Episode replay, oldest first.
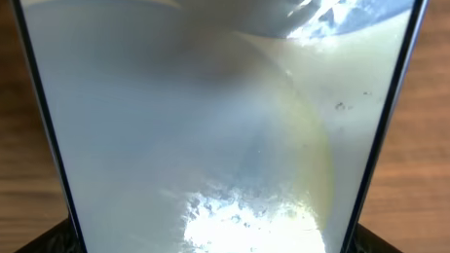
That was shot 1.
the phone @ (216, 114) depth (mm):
65
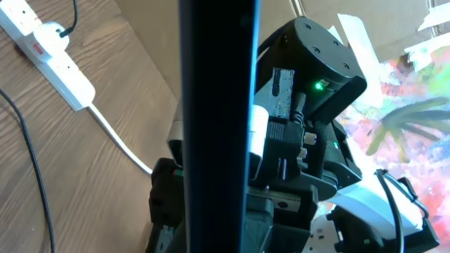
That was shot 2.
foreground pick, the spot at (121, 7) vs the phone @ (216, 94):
phone @ (216, 94)
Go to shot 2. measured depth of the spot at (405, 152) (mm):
1100
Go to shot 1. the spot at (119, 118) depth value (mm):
64
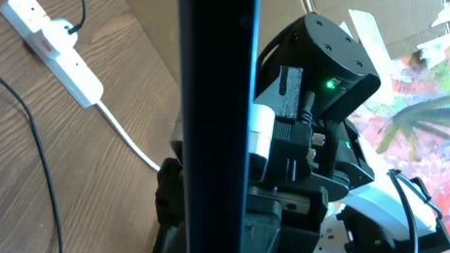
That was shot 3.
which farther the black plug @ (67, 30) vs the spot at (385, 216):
black plug @ (67, 30)
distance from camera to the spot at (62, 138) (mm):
496
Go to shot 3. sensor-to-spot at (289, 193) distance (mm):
195
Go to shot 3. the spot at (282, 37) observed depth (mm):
223
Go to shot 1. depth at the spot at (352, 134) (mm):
68
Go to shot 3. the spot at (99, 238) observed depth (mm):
501
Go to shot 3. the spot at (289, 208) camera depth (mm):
194
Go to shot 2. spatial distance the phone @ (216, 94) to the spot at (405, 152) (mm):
1222
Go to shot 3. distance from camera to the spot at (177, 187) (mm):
191
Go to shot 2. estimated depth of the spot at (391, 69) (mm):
930
